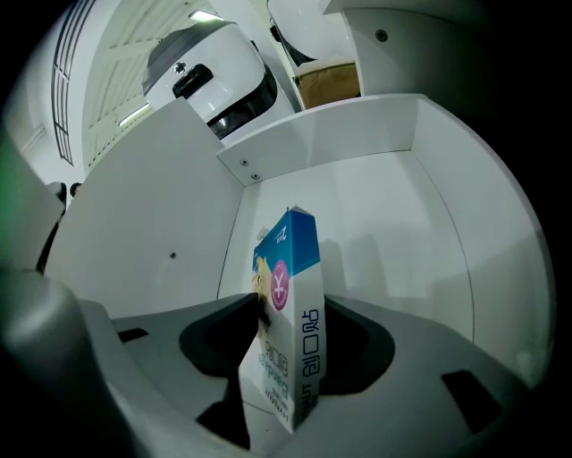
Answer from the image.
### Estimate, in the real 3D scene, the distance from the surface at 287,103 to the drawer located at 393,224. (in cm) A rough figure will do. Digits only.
68

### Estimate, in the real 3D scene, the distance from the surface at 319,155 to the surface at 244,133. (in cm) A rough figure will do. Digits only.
49

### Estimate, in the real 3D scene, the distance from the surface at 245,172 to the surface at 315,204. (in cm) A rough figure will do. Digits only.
13

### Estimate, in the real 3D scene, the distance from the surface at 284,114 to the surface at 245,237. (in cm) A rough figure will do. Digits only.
60

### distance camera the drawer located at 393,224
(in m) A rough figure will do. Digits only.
0.11

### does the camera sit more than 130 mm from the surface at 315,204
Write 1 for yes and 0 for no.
1

